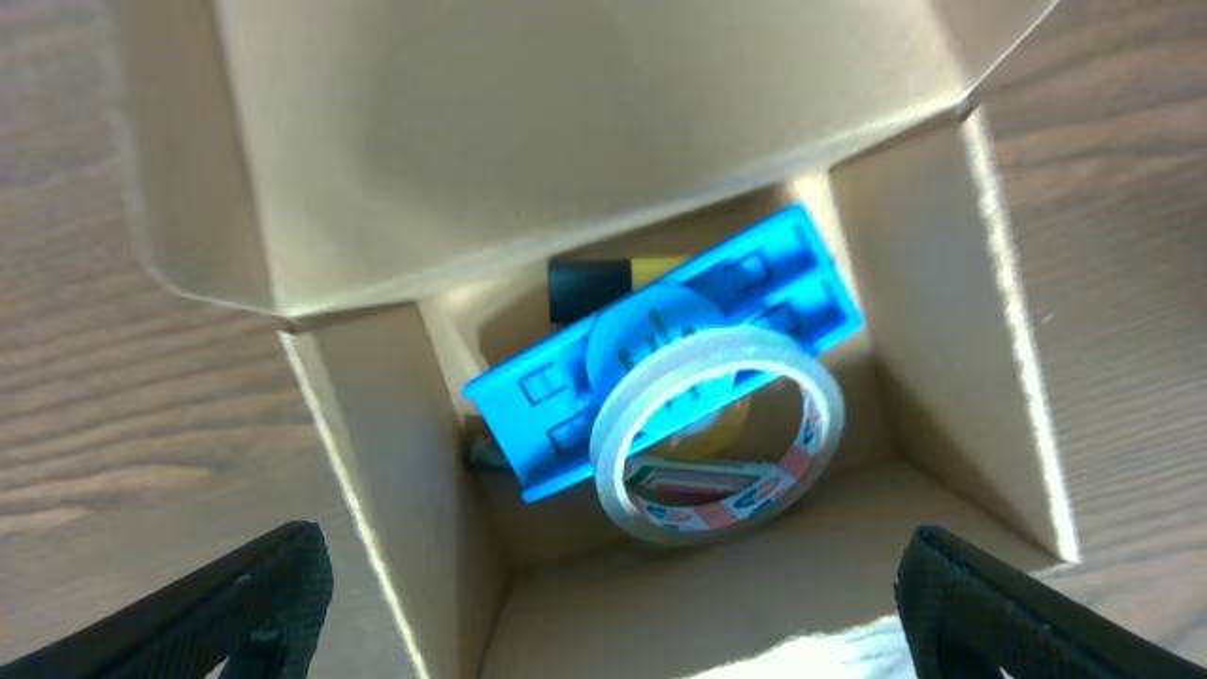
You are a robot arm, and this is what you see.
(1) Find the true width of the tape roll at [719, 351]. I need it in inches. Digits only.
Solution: 3.5
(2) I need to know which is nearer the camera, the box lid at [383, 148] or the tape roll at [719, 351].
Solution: box lid
